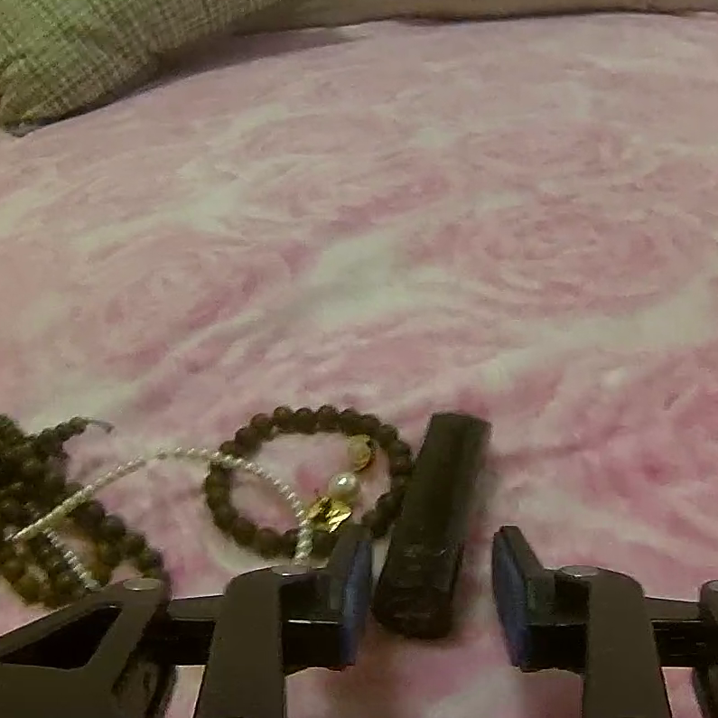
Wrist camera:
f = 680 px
Q: open gripper how much for the black oblong bar, in millimeters?
A: 18 mm
Q: If I drew a straight line from the black oblong bar located at (433,506) to the pink rose-patterned blanket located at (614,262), how long would it be?
1: 179 mm
2: 85 mm
A: 1
